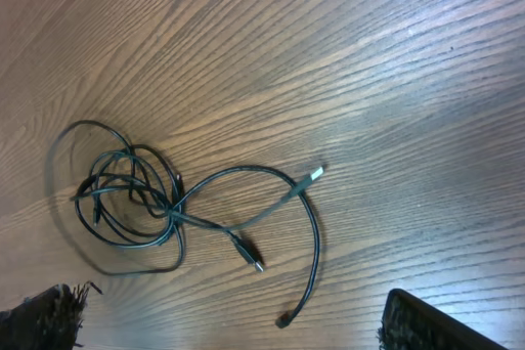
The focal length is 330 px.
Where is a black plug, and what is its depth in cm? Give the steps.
Position in the image: (246, 249)
Opposite edges: (234, 234), (263, 269)
Span in the image = sqrt((263 - 234)**2 + (269 - 234)**2) = 45 px
Real span ~ 5.0 cm
Depth = focal length * real span / span in the image = 330 * 5.0 / 45 = 36.7 cm
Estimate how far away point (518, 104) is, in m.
0.223
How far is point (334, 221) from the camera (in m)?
0.312
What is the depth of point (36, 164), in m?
0.556
